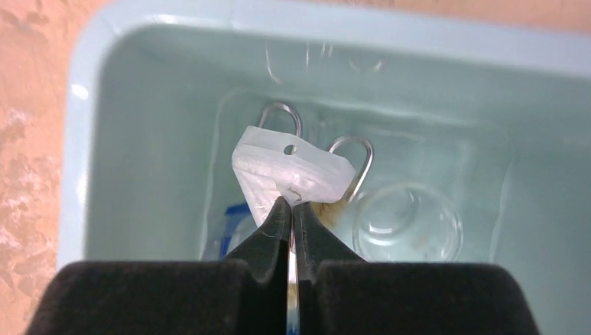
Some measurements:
- the surface at (448, 257) minus the surface at (404, 58) depth: 13.8 cm
- farther of the surface at (503, 256) and the surface at (73, 133): the surface at (503, 256)
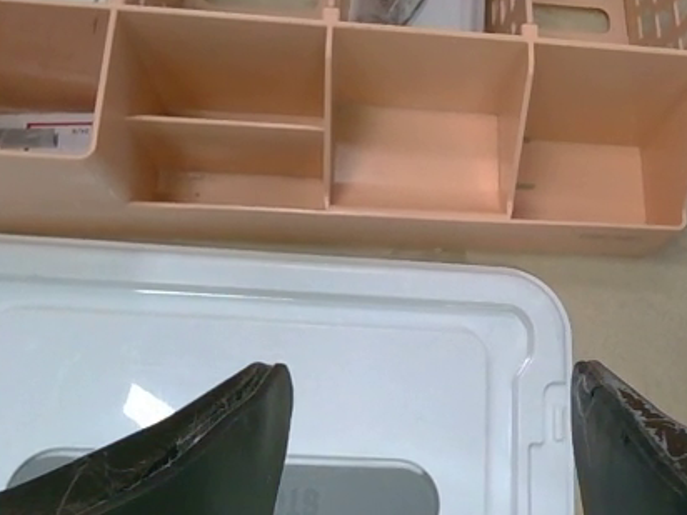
- the surface at (524, 212) minus the surface at (330, 52) depth: 6.8 cm
- farther of the surface at (362, 154) and the surface at (89, 177): the surface at (362, 154)
